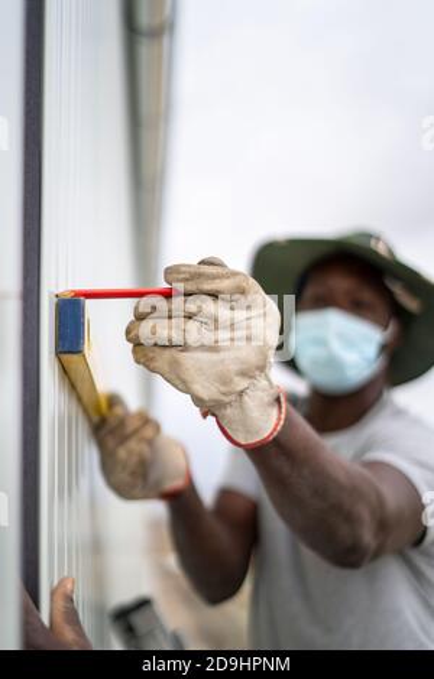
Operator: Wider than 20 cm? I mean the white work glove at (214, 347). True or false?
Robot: False
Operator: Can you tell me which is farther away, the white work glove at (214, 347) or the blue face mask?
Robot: blue face mask
